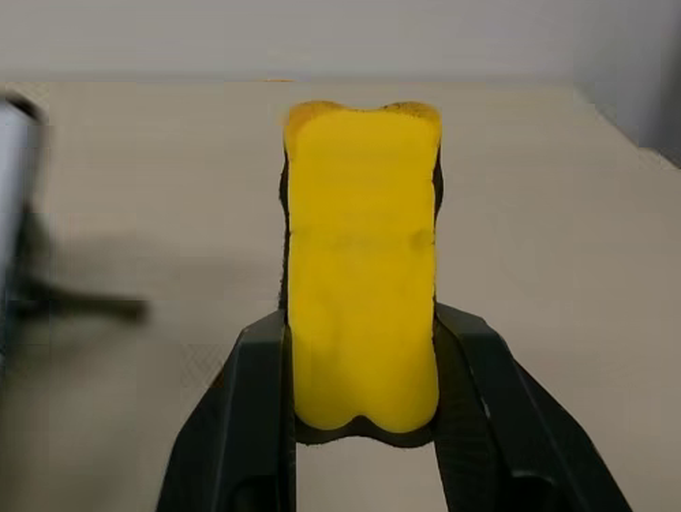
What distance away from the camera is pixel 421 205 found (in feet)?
0.317

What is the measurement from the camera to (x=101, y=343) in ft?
0.865

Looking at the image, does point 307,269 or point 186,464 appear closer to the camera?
point 186,464

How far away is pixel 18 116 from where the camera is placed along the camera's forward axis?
20.2cm

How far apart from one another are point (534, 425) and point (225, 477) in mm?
38

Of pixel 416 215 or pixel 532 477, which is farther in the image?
pixel 416 215

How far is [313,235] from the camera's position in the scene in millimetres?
93

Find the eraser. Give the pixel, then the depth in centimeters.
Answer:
(362, 306), 8.9 centimeters

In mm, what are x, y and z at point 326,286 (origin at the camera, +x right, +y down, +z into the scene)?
(-2, 5, 90)

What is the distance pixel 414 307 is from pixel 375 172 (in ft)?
0.085

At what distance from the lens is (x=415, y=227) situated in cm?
9.5

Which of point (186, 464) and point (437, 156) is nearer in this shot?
point (186, 464)

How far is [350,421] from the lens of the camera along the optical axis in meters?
0.082

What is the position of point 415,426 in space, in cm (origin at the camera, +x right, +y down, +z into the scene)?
(1.1, 2.6, 8.3)

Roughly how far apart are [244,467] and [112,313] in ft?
0.809

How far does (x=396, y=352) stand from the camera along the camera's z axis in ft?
0.282

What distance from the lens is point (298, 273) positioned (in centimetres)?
9.1
